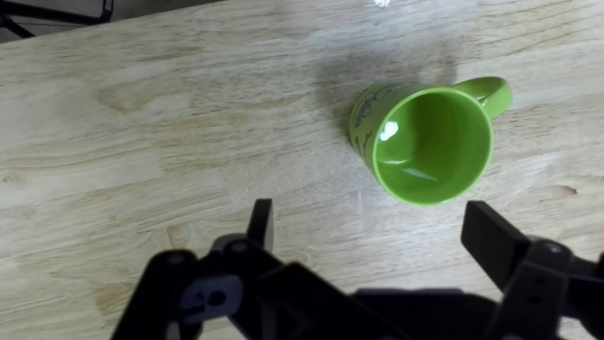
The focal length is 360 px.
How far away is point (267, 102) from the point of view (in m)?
0.32

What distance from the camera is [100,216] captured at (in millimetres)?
346

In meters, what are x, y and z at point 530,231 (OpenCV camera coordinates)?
(0.244, 0.066, 0.380)

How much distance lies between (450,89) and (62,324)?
44.2 centimetres

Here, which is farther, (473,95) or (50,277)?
(50,277)

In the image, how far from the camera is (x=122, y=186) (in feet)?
1.11

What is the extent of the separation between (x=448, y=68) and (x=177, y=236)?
305 mm

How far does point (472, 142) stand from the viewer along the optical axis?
10.38 inches

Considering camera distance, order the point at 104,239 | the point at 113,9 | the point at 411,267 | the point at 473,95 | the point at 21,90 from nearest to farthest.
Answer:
the point at 473,95 → the point at 21,90 → the point at 104,239 → the point at 411,267 → the point at 113,9

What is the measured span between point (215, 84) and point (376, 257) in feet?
0.78

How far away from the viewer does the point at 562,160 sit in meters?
0.36

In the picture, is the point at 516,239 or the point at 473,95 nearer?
the point at 516,239

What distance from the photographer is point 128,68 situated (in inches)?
12.06

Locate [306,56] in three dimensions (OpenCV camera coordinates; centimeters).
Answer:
(0.4, -10.0, 31.2)

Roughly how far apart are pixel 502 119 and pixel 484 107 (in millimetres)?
102

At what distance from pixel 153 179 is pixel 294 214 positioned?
5.49 inches

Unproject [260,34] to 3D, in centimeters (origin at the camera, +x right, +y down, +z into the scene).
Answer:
(-3.5, -11.6, 30.4)

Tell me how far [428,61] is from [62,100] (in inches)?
12.83

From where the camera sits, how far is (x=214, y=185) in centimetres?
34.3

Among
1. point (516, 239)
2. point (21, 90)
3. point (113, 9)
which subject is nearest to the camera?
point (516, 239)

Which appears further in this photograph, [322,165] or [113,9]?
[113,9]

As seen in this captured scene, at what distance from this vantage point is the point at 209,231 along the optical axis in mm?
358

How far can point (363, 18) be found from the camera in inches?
12.01
